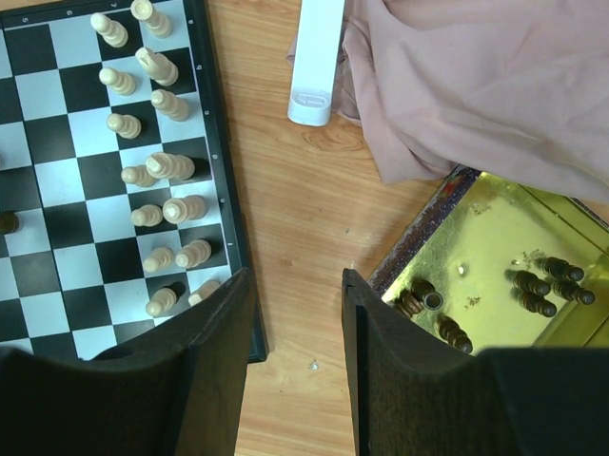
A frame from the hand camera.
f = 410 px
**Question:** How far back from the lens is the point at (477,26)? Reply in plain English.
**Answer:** In camera coordinates, the point at (477,26) has a depth of 0.219 meters.

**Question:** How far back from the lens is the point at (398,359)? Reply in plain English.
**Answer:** In camera coordinates, the point at (398,359) has a depth of 0.067 meters.

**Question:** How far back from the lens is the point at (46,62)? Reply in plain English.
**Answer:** In camera coordinates, the point at (46,62) has a depth of 0.290 meters.

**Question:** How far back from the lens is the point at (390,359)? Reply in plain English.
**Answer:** In camera coordinates, the point at (390,359) has a depth of 0.068 meters.

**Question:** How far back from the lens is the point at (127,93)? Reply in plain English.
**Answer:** In camera coordinates, the point at (127,93) has a depth of 0.287 meters.

